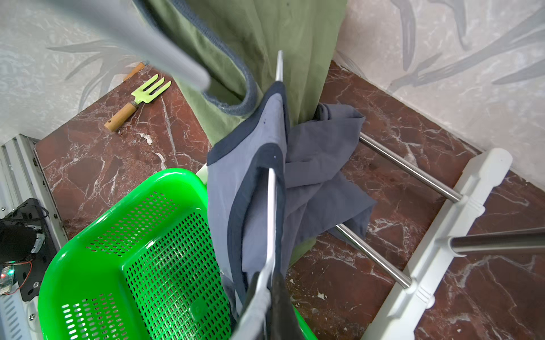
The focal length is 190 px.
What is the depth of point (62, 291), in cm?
27.8
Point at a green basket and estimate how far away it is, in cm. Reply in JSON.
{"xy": [131, 284], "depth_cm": 34.7}
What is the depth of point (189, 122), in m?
0.470
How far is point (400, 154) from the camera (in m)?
0.384
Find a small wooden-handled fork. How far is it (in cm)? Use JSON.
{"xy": [142, 95], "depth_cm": 50.5}
